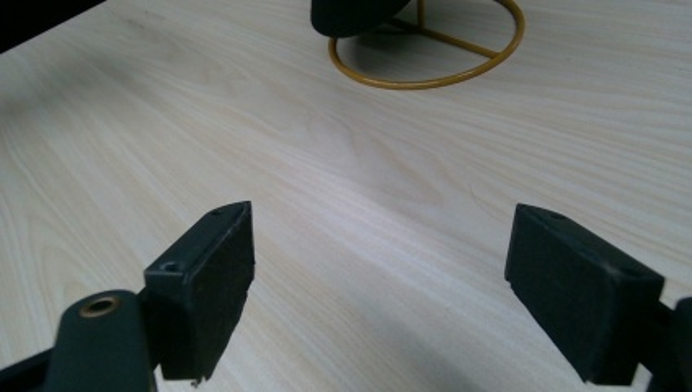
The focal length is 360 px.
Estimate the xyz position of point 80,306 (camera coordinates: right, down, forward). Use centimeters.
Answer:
(-4.5, 1.9, 6.0)

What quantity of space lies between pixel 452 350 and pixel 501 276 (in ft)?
0.134

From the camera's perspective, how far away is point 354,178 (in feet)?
0.703

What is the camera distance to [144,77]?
347mm

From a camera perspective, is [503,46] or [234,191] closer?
[234,191]

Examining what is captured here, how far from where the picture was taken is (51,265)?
0.717 feet

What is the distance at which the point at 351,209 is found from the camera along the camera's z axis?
0.200 metres

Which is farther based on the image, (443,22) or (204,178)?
(443,22)

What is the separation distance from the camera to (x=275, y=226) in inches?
8.03

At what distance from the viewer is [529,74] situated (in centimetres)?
24.2

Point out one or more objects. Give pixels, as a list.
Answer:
- ring (428, 53)

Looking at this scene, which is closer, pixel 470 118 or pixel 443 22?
pixel 470 118

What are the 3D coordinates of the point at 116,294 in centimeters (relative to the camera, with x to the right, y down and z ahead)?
(-4.1, 1.8, 6.3)

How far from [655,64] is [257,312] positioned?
0.283 m

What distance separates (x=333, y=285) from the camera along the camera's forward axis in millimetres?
175

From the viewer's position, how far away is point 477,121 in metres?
0.224

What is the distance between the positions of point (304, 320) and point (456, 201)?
9.9 cm

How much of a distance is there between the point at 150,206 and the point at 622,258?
247 millimetres
